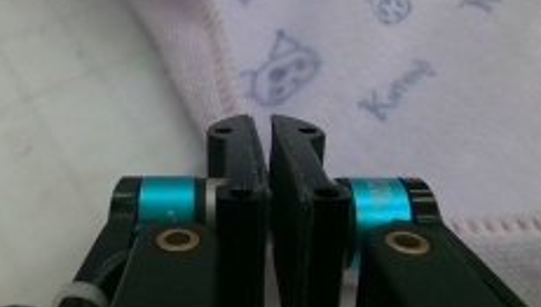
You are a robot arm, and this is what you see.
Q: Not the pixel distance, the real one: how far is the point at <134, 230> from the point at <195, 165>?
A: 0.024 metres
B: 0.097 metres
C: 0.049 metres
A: C
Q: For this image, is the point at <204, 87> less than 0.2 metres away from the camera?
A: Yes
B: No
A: A
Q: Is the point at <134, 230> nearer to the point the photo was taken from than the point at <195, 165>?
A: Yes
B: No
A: A
